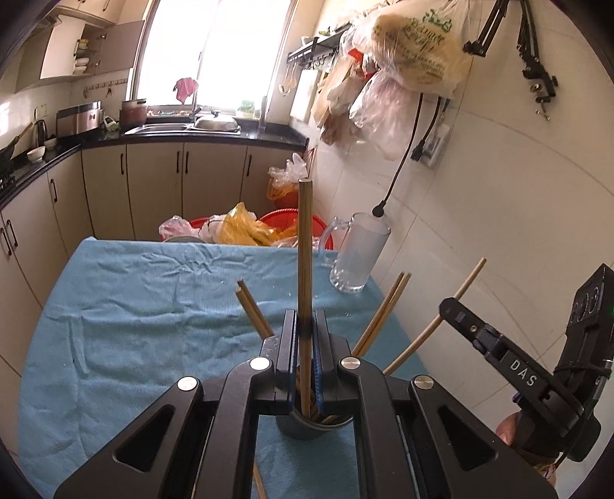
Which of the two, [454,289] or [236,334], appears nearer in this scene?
[236,334]

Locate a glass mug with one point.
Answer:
[358,253]

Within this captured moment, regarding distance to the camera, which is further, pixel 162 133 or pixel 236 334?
pixel 162 133

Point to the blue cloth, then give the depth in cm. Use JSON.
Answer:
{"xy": [146, 314], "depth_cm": 30.8}

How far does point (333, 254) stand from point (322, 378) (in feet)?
1.666

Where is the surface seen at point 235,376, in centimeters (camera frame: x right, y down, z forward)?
(-2.4, 4.1, 7.0)

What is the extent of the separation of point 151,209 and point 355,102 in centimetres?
130.7

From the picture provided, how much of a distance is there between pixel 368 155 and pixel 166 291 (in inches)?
28.37

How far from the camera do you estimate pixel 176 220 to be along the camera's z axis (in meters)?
0.774

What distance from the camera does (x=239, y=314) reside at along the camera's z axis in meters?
0.364

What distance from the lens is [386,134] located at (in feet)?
1.791

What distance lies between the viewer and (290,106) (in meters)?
1.511

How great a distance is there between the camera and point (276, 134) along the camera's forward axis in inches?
54.89

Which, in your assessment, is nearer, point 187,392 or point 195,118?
point 187,392

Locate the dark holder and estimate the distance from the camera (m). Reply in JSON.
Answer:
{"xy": [307, 426], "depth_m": 0.180}

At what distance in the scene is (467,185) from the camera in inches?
15.67

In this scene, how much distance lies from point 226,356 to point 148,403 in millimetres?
138

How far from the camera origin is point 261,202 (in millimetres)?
1430

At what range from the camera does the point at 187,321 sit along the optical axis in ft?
1.069

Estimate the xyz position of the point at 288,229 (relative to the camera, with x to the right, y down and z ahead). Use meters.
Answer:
(-0.068, -0.103, 0.919)
